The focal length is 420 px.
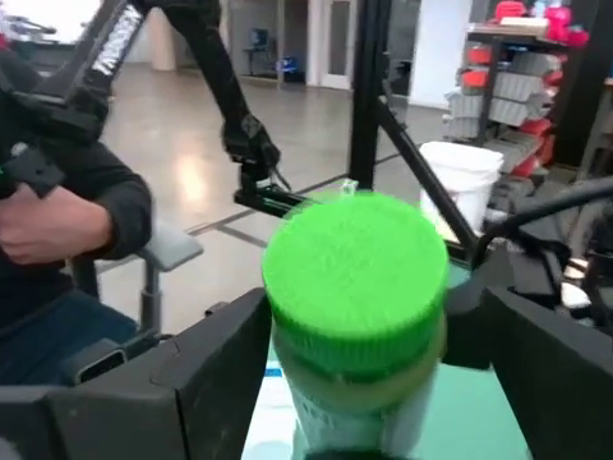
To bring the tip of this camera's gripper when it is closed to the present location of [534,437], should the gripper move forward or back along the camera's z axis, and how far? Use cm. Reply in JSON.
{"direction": "back", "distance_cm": 2.8}

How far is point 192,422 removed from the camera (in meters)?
0.064

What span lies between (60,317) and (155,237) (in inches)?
8.00

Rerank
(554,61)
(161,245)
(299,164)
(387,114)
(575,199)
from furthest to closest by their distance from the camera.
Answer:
(299,164), (554,61), (161,245), (387,114), (575,199)

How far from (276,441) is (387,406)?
243 mm

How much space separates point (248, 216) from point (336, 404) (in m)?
2.869

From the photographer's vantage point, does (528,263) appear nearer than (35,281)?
Yes

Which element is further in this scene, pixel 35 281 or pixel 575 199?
pixel 35 281

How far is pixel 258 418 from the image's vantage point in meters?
0.324

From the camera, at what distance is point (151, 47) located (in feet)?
21.351

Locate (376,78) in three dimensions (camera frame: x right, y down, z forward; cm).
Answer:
(9.8, -21.1, 57.2)

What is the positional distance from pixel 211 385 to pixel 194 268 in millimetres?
2316

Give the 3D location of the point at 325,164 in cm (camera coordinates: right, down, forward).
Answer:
(17.8, -60.4, 380.0)

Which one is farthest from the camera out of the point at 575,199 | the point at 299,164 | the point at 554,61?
the point at 299,164

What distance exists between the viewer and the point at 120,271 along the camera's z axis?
7.434ft

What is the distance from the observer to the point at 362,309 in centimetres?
8.7

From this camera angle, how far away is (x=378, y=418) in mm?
104

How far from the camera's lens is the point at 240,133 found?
2.472 ft

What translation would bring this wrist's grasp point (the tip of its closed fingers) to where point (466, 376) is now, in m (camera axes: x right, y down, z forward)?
(0.146, 0.131, 0.302)

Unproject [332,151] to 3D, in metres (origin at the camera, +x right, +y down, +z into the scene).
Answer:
(0.268, -0.781, 4.108)

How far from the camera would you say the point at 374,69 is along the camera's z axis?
568mm

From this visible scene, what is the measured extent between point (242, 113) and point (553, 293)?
66.1 centimetres

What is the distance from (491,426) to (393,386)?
1.074 feet

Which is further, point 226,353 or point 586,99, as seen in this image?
point 586,99

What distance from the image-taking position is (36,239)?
50.9 cm

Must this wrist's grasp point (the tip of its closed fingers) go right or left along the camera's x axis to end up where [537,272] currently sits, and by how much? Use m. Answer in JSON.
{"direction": "right", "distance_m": 0.079}

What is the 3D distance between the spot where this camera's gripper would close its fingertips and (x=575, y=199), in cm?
11.1
